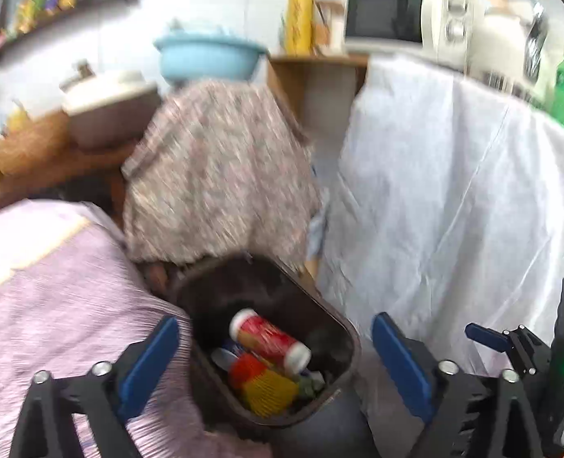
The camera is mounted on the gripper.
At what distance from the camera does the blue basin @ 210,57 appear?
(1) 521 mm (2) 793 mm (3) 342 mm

(1)

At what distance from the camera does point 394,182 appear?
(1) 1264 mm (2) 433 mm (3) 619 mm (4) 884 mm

(2)

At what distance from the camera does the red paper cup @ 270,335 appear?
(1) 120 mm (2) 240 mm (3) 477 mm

(3)

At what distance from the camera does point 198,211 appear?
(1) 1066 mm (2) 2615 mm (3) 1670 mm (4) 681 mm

(4)

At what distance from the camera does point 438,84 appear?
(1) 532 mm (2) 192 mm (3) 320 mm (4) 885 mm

(3)

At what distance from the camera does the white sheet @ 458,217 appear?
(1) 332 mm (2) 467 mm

(1)

